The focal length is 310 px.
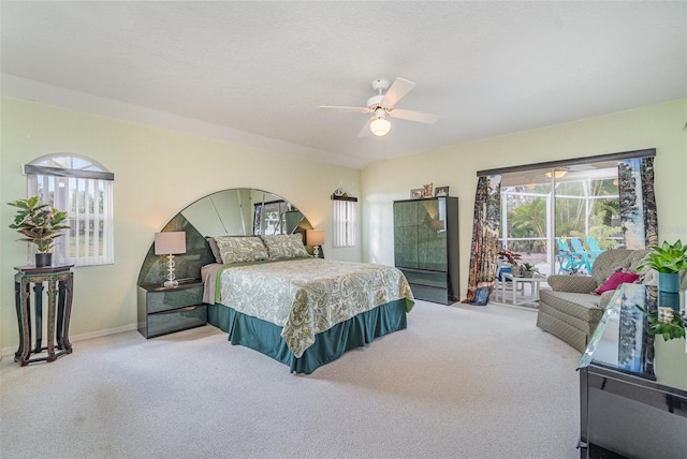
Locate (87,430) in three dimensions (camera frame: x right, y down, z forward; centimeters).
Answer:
(-161, 126, 194)

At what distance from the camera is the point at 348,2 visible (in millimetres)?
1955

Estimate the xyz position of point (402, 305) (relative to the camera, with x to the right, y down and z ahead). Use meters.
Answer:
(0.73, 0.94, 3.86)

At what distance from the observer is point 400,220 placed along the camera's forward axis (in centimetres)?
573

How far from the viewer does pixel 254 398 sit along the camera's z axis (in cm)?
231

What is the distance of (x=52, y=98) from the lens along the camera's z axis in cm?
320

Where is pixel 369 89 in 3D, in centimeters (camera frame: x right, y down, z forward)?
(27, -143, 315)

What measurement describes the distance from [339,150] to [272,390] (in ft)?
14.1

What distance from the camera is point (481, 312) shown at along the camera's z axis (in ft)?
15.0

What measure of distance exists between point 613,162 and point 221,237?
5.39m

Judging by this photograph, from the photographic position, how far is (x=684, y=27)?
7.28 ft

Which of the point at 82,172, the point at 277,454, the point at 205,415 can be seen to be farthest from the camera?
the point at 82,172

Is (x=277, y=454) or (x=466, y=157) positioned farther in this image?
(x=466, y=157)

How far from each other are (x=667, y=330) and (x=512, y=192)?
3.90 meters

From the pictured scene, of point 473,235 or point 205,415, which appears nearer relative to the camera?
point 205,415

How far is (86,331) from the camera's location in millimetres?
3502

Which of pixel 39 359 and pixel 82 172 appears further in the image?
pixel 82 172

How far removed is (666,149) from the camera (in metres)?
3.66

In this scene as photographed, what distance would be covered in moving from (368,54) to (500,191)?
11.5ft

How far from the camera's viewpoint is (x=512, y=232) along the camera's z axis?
201 inches

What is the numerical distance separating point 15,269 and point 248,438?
2.94 meters

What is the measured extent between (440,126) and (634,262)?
276 centimetres

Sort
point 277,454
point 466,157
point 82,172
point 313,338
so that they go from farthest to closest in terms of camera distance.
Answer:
point 466,157
point 82,172
point 313,338
point 277,454
